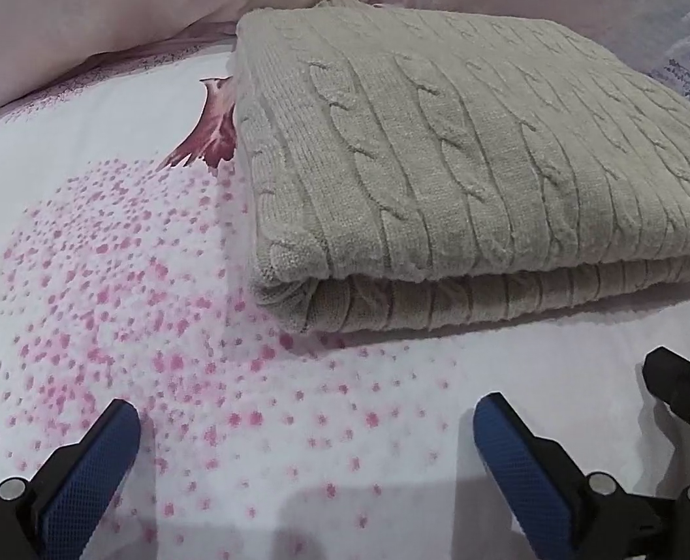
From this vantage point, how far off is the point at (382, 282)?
Maybe 11.8 cm.
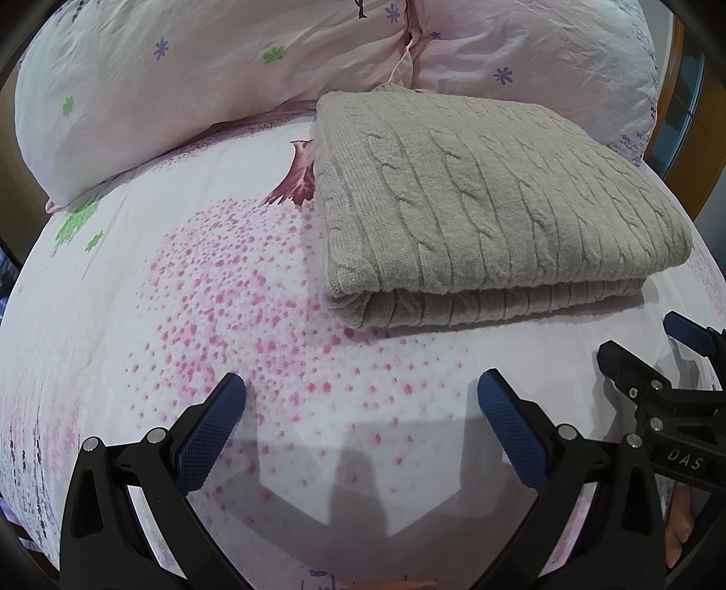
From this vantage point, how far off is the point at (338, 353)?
Maybe 12.2 cm.
